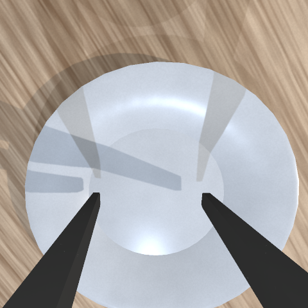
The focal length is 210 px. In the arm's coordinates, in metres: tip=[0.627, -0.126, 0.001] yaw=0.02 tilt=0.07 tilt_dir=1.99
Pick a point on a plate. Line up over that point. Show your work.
Plate: at (160, 182)
Going straight down, the gripper lands at: (149, 190)
Error right in the image ≈ 0.006 m
Error up in the image ≈ 0.005 m
Image right, in the arm's axes = (cos(yaw), sin(yaw)) = (cos(0.02), sin(0.02)) = (1.000, 0.020)
Image up, in the arm's axes = (-sin(yaw), cos(yaw)) = (-0.020, 1.000)
Move = error right · image right + error up · image up = 0.006 · (1.000, 0.020) + 0.005 · (-0.020, 1.000) = (0.006, 0.005) m
New position = tip + move = (0.627, -0.126) + (0.006, 0.005) = (0.633, -0.121) m
Distance to move = √(0.006² + 0.005²) = 0.008 m
Lined up before the move (within 0.02 m)? 0.008 < 0.02, so yes
